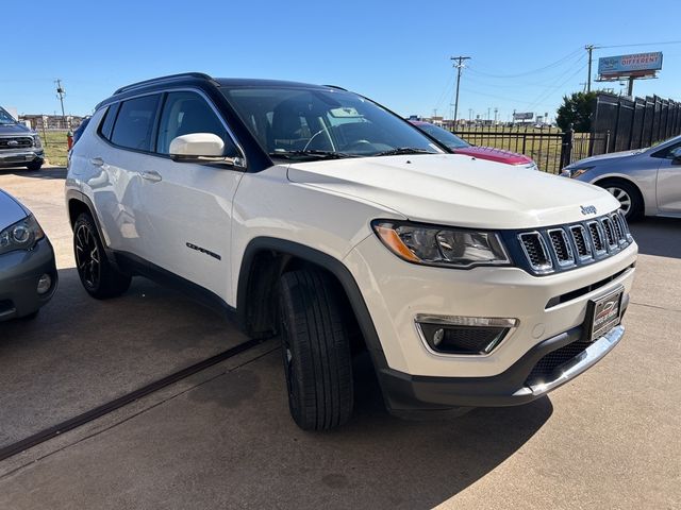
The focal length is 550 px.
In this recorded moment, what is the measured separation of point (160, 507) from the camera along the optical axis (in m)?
2.24

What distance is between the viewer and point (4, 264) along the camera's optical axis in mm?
3447

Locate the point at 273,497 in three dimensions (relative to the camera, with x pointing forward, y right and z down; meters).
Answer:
(2.30, -0.28, 1.02)

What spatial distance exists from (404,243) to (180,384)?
1840 millimetres

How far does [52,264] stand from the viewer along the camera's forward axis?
3.83m

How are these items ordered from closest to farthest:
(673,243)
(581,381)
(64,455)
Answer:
1. (64,455)
2. (581,381)
3. (673,243)

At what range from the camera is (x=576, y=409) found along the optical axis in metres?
2.98

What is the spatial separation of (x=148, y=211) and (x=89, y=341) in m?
1.05

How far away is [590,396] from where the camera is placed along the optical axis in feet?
10.2

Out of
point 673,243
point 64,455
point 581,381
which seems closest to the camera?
point 64,455

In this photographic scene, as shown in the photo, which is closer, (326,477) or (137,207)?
(326,477)

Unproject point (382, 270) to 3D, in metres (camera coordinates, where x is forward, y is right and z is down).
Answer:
(2.15, 0.16, 0.06)

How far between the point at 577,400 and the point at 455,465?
0.99m

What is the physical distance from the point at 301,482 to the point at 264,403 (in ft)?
2.36

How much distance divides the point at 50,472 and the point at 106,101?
10.6 feet

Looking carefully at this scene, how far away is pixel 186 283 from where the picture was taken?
3.47 meters

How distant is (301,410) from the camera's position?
2590 mm

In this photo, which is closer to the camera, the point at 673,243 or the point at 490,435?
the point at 490,435

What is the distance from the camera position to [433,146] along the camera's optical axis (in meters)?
3.68

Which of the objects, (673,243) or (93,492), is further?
(673,243)

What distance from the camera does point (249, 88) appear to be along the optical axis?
339 centimetres

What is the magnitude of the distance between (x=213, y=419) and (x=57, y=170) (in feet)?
52.1

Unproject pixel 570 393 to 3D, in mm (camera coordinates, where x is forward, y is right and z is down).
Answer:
(3150, 1320, 796)
